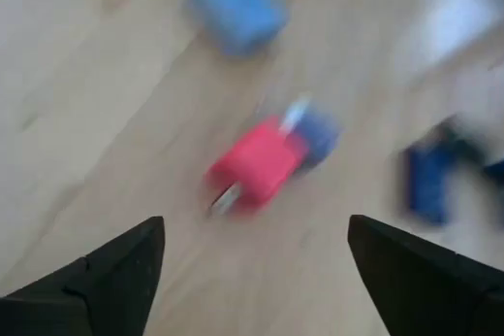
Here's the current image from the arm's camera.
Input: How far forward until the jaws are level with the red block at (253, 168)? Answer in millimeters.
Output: 38mm.
